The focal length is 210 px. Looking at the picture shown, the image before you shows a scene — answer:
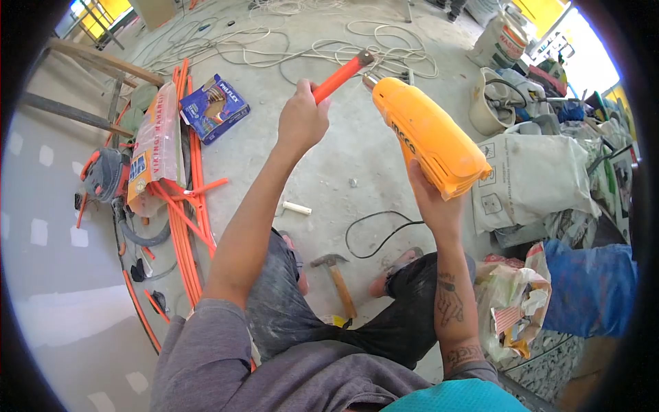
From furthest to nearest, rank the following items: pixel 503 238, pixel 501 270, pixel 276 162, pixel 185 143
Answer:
pixel 185 143 → pixel 503 238 → pixel 501 270 → pixel 276 162

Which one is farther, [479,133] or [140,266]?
[479,133]

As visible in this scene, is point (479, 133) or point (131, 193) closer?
point (131, 193)

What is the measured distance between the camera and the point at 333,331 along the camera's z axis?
1.437 feet

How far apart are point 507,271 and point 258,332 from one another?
597mm

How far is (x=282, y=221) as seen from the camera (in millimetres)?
806

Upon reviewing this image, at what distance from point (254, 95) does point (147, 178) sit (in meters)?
0.617

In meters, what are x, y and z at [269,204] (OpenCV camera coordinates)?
(-0.079, -0.013, 0.304)

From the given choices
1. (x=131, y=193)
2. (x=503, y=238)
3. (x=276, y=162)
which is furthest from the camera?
(x=503, y=238)

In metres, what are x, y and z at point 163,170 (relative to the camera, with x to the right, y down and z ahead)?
(-0.559, -0.148, 0.576)

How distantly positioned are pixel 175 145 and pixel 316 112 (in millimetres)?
668

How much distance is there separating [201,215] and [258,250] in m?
0.595

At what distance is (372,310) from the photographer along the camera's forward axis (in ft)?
2.475

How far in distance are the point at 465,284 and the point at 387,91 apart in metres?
0.306

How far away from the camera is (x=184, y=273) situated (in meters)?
0.717

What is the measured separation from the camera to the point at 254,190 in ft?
0.973

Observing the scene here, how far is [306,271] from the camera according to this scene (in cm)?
79.1

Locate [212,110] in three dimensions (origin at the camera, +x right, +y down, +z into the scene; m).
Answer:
(-0.510, -0.476, 0.797)

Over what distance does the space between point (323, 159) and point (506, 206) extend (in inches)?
30.53

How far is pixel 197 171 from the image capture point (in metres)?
0.803

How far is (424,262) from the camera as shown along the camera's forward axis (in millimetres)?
417

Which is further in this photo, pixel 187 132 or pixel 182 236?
pixel 187 132

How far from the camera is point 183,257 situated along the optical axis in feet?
2.358
